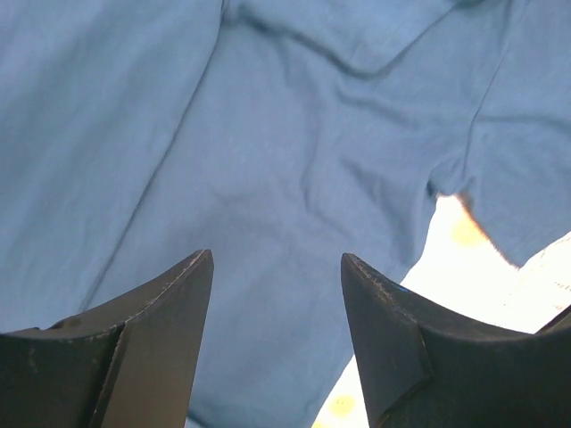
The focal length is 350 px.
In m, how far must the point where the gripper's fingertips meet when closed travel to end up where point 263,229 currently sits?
0.107

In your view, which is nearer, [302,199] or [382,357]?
[382,357]

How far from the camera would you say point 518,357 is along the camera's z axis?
4.4 centimetres

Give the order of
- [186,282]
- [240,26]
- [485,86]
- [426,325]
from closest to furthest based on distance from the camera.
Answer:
[426,325], [186,282], [240,26], [485,86]

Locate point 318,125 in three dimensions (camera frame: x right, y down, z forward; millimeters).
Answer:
(28, -64, 243)

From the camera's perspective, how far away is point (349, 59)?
23.2 cm

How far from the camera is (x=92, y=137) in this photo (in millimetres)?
233

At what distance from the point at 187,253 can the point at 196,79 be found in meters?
0.120

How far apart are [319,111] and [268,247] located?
103mm

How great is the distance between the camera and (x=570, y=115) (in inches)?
10.29

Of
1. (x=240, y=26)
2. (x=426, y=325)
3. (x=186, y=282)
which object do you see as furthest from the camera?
(x=240, y=26)

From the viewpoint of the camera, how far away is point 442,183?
0.258 meters

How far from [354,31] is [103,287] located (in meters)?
0.248

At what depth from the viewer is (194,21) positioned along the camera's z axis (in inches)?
8.63

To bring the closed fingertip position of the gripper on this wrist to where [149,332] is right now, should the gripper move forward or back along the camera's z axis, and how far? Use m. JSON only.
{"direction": "back", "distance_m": 0.068}

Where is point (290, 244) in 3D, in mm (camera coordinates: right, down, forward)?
(9, 20, 259)

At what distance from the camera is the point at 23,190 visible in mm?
237

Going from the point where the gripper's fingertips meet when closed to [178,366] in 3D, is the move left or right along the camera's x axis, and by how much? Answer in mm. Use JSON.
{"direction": "left", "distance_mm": 29}

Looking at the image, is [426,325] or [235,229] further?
[235,229]

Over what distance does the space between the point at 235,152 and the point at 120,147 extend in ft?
0.252

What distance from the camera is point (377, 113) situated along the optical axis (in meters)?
0.246

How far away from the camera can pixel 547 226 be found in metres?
0.278

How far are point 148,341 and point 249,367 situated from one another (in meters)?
0.214

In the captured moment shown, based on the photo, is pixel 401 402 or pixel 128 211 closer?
pixel 401 402

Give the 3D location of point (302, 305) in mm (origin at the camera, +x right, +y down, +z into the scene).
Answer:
(18, 68, 269)

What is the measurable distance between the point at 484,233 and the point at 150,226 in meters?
0.256

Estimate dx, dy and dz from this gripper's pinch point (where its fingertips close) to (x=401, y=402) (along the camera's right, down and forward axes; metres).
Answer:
(0.029, 0.023, -0.072)
